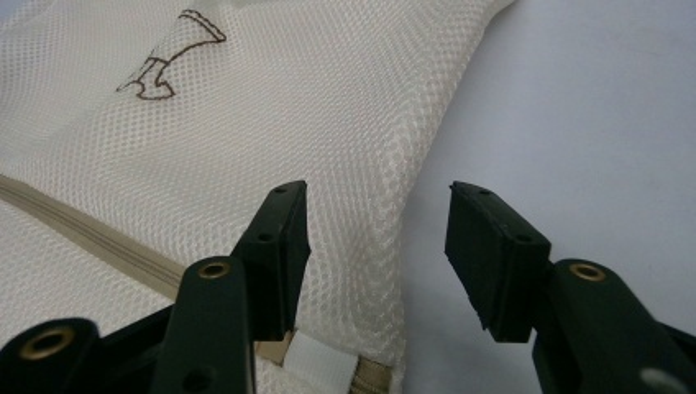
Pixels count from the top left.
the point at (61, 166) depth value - 207 mm
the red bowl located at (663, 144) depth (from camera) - no red bowl visible
